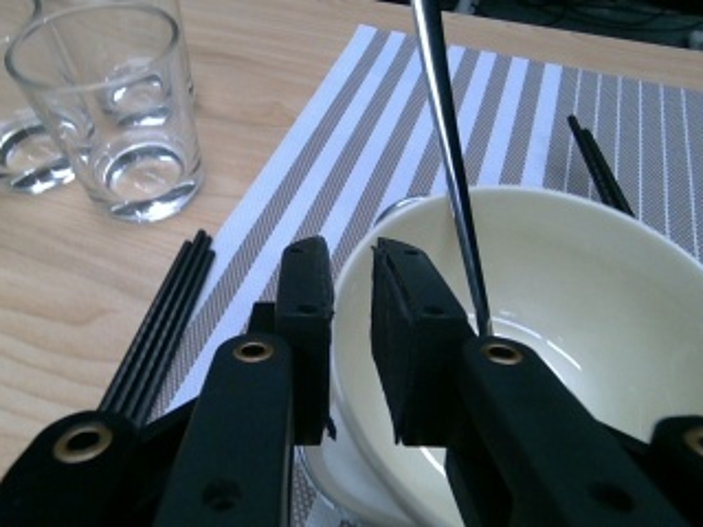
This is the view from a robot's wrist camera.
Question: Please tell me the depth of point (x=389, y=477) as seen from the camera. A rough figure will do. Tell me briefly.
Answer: Close to 5 in.

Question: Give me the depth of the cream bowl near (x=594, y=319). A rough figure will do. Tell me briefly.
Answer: Estimated at 7 in.

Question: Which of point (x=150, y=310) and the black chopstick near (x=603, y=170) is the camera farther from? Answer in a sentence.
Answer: The black chopstick near (x=603, y=170), it's more distant.

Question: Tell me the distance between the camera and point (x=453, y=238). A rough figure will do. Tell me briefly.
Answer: Depth: 7 in.

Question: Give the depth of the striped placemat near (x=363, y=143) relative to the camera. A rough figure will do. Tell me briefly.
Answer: Looks like 11 in.

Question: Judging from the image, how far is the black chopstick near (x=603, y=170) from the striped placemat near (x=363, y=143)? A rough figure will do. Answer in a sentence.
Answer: The distance is about 5 in.

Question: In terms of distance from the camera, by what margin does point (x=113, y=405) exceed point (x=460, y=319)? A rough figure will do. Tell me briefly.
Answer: About 4 in.

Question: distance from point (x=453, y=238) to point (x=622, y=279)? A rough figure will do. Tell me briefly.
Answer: Straight line: 2 in.

